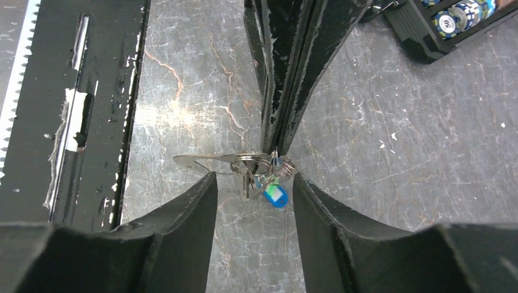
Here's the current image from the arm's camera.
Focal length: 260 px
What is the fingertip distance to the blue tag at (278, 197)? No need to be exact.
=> Around 7 in, I'd say.
